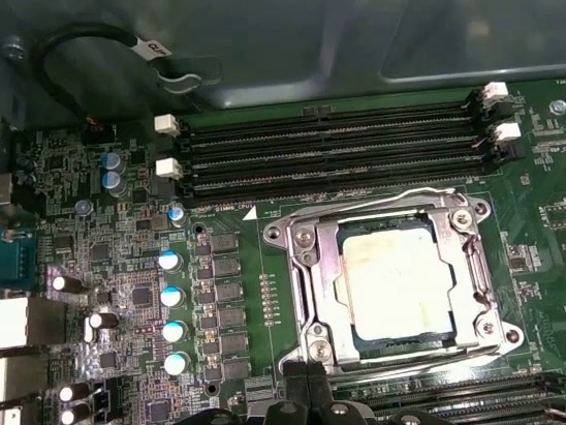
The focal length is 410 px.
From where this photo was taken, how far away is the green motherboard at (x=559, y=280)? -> About 0.18m
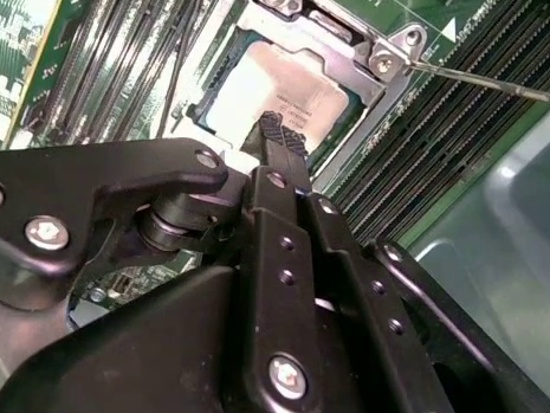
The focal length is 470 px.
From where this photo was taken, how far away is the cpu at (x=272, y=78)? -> About 0.17m
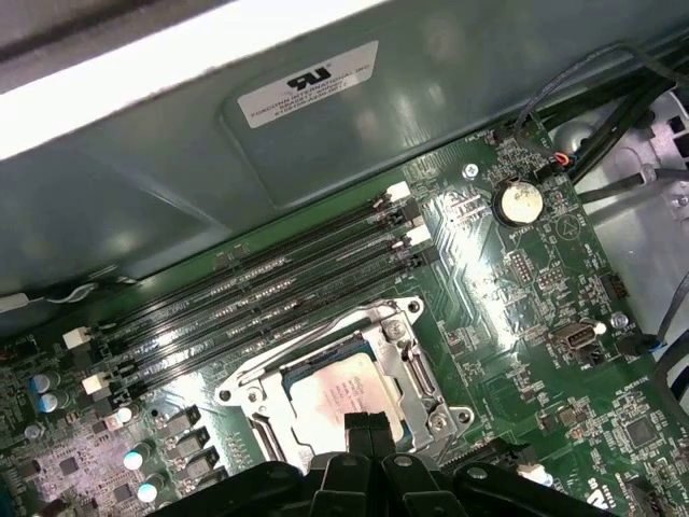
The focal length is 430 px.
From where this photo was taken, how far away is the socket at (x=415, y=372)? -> About 0.19m
